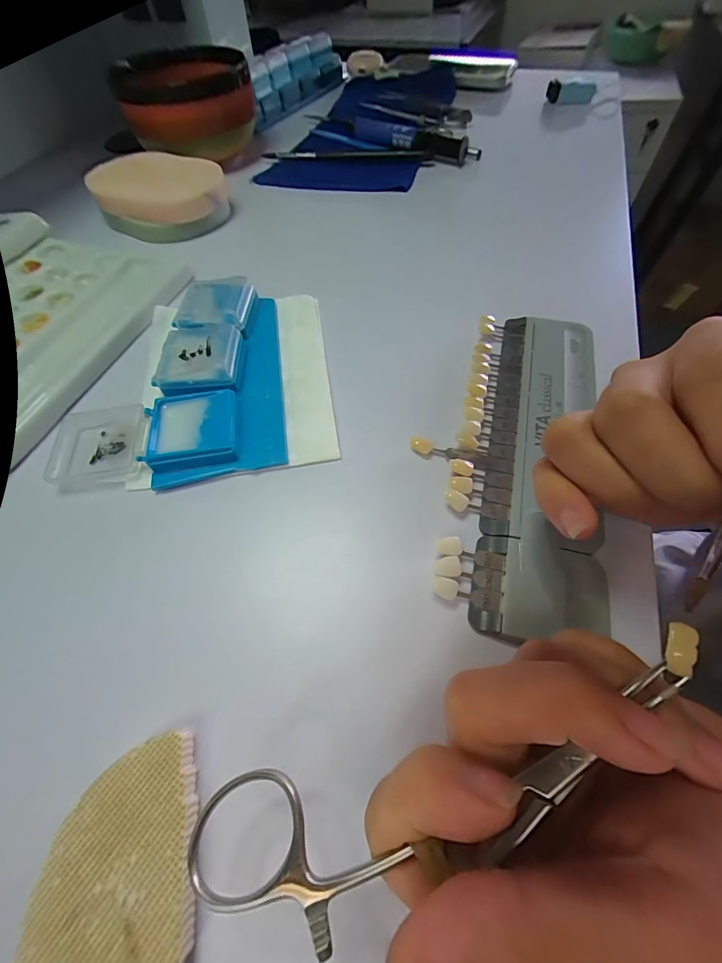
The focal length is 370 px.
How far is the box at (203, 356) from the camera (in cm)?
20.5
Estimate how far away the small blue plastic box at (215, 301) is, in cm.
23.1
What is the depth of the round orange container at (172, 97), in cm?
34.8
